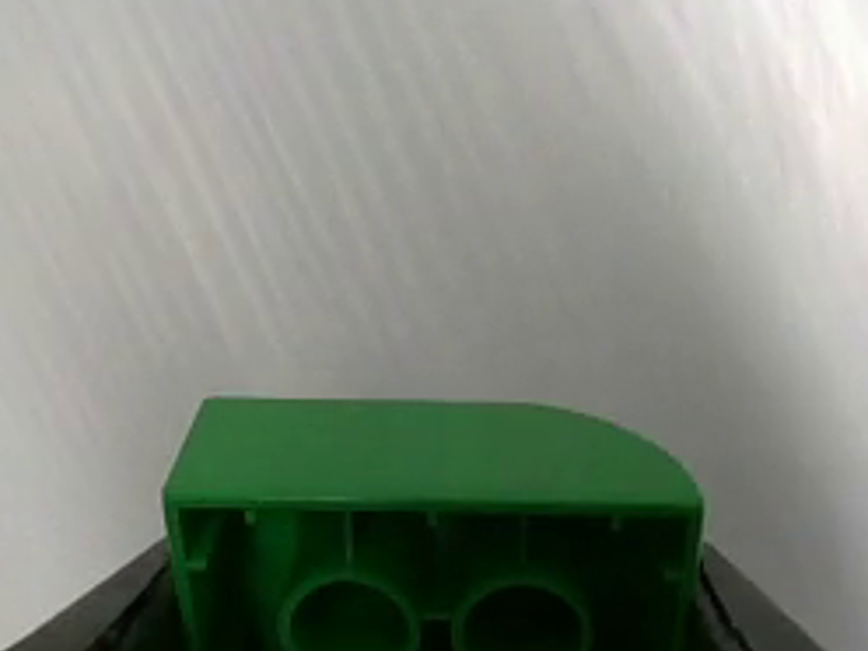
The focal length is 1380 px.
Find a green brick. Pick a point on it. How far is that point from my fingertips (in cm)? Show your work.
Where the fingertips would meet: pixel (443, 572), depth ≈ 14.9 cm
Green brick: pixel (425, 589), depth ≈ 13.0 cm
Forward = object depth − fingertip depth = 13.0 − 14.9 = -1.9 cm
Right of the fingertips ≈ -0.1 cm
Down from the fingertips ≈ -0.1 cm
Total distance = √(forward² + right² + down²) = √((-1.9)² + (-0.1)² + (-0.1)²) = 1.9 cm
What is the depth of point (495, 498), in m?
0.120
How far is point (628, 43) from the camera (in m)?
0.190
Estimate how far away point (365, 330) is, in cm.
20.3
